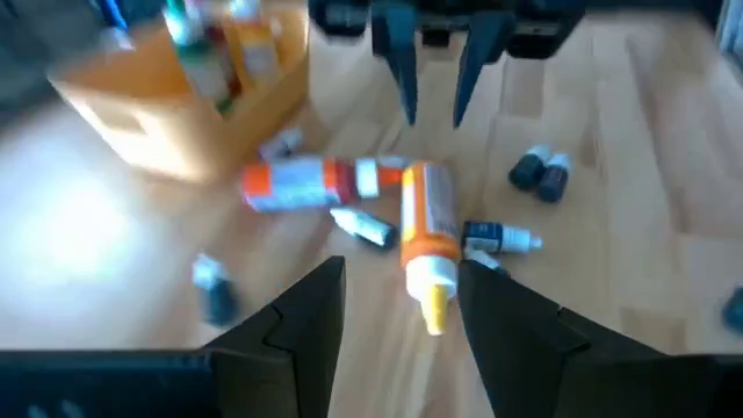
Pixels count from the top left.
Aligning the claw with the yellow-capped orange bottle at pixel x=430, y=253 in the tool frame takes 0.021 m right and 0.040 m down.
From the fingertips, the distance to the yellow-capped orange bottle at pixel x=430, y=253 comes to 0.107 m.
